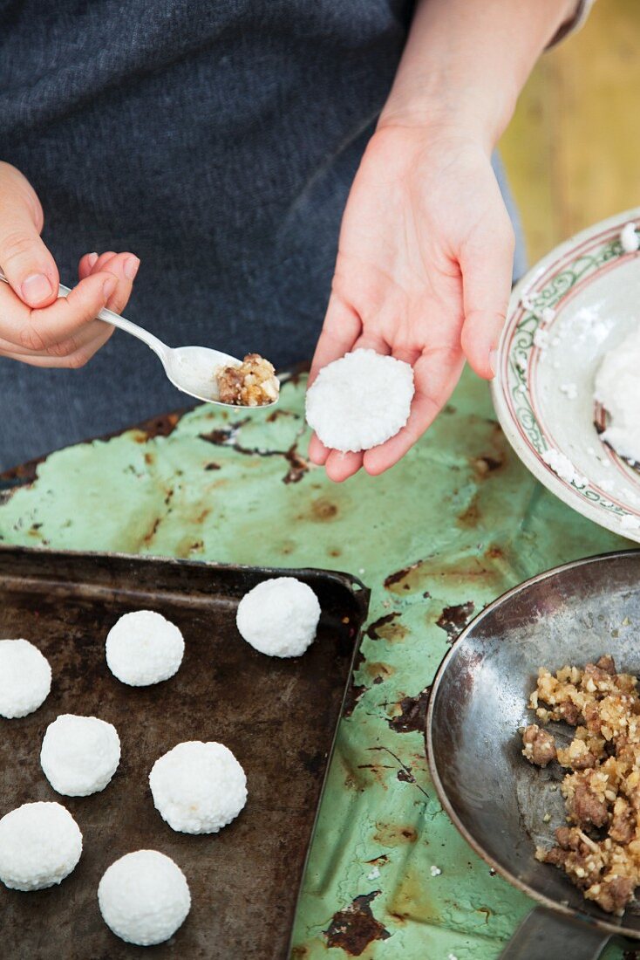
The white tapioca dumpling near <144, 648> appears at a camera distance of 674 mm.
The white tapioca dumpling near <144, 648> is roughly 38 mm across.
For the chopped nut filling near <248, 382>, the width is 27 mm.
